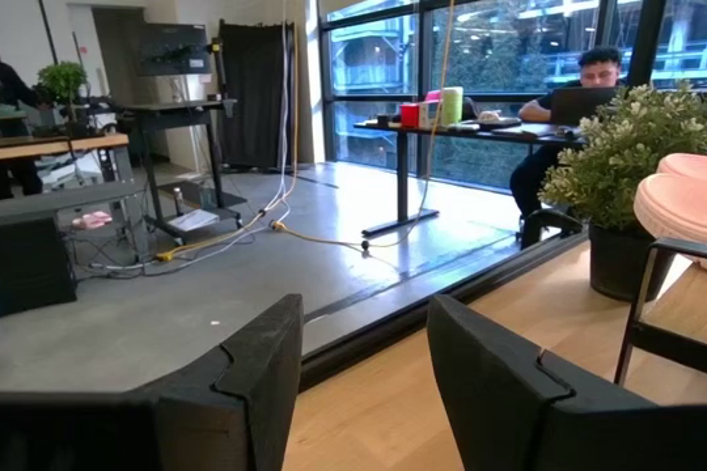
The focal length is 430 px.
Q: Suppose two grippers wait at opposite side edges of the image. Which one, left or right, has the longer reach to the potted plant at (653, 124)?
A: Left
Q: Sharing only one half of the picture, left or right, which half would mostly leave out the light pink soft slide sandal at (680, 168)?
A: Left
